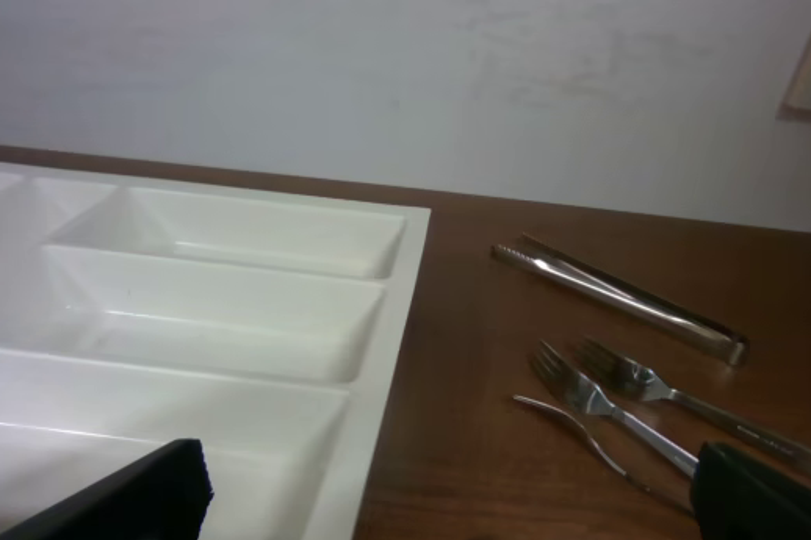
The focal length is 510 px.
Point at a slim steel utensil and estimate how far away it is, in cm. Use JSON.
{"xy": [545, 260], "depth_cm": 47.6}
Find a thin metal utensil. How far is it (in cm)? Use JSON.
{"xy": [625, 376], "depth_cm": 34.7}
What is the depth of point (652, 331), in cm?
41.0
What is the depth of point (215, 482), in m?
0.258
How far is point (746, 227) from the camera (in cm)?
61.0
